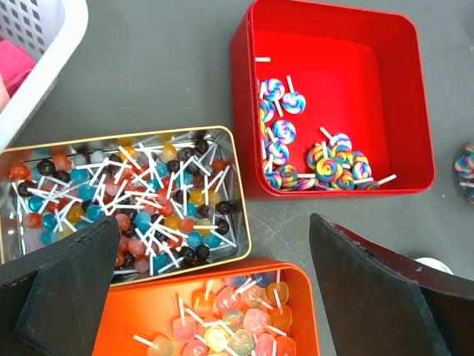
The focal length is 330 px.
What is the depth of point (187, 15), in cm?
34.5
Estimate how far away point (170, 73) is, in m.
0.332
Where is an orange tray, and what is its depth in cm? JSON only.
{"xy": [143, 310], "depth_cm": 29.2}
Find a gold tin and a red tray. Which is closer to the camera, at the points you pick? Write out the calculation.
Gold tin: at (18, 239), depth ~ 27.4 cm
Red tray: at (352, 59), depth ~ 37.7 cm
Depths: 27.4 < 37.7
Answer: gold tin
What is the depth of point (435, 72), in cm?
40.6
